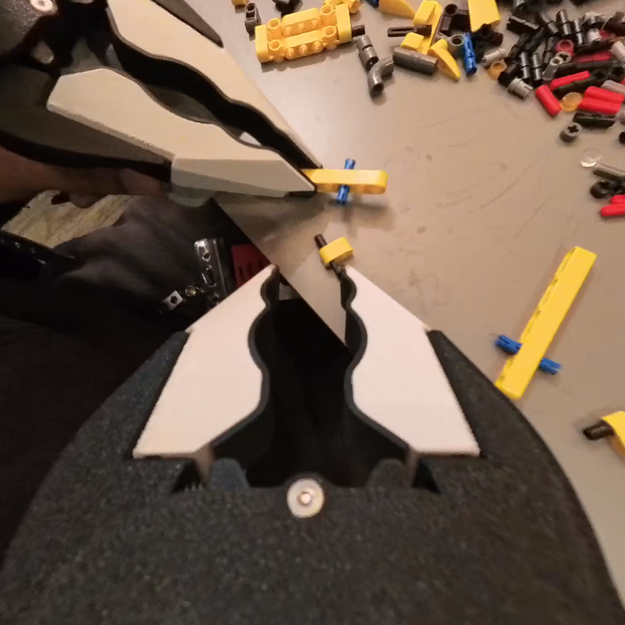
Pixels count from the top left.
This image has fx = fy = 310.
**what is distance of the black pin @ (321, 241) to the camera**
15.8 cm

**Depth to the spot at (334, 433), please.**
18.3 cm

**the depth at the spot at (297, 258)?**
16.4 cm

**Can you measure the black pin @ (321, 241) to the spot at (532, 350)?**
10.4 cm

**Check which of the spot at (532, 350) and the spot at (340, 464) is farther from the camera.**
The spot at (340, 464)

